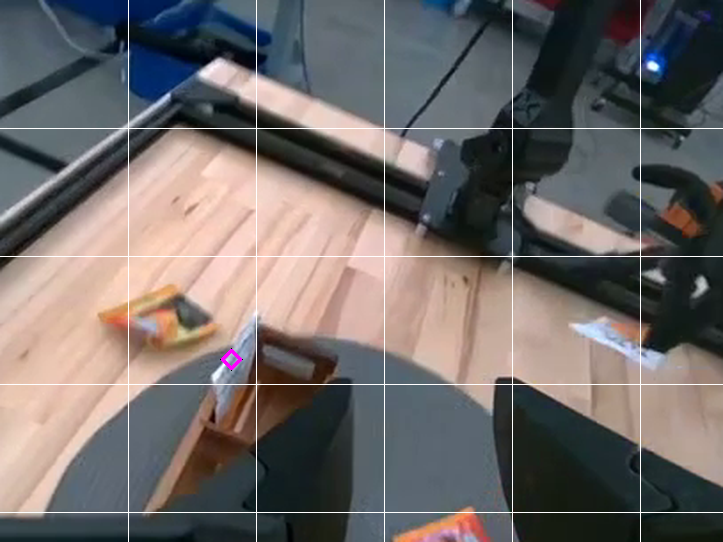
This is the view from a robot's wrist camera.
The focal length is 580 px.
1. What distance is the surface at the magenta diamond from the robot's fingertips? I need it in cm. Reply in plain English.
27.8 cm, roughly.
